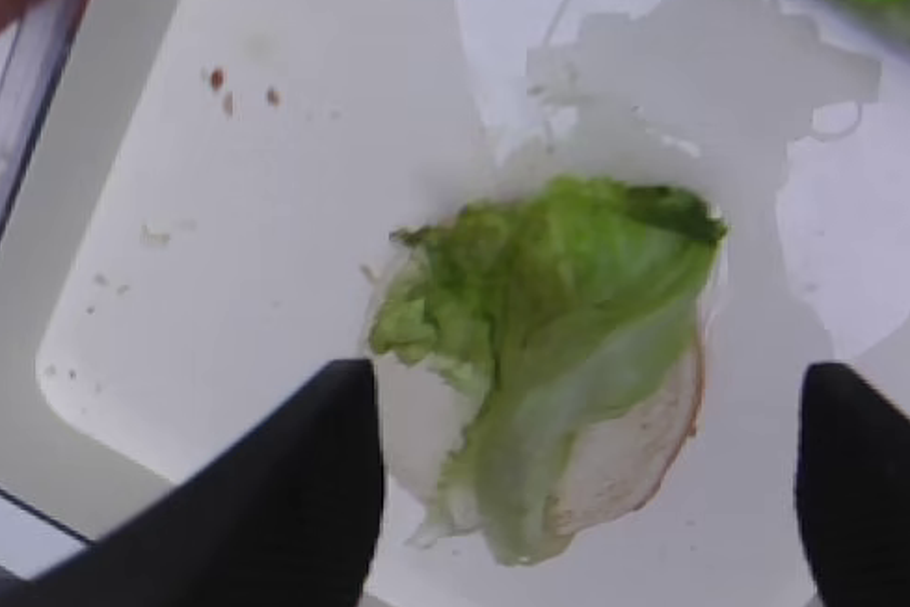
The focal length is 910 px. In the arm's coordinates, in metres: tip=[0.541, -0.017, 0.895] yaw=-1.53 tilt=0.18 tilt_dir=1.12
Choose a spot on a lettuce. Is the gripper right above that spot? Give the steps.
Lettuce: at (551, 302)
Going straight down, the gripper lands at: (656, 196)
Error right in the picture ≈ -0.025 m
Error up in the picture ≈ -0.026 m
Picture right, in the arm's axes = (cos(yaw), sin(yaw)) = (cos(-1.53), sin(-1.53)) = (0.041, -0.999)
Picture up, in the arm's axes = (-sin(yaw), cos(yaw)) = (0.999, 0.041)
Move = error right · picture right + error up · picture up = -0.025 · (0.041, -0.999) + (-0.026) · (0.999, 0.041) = (-0.027, 0.024) m
Goal = tip + move = (0.541, -0.017) + (-0.027, 0.024) = (0.514, 0.007) m
Distance to move = √((-0.027)² + 0.024²) = 0.036 m
Lined up (within 0.02 m)? 0.036 ≥ 0.02, so no
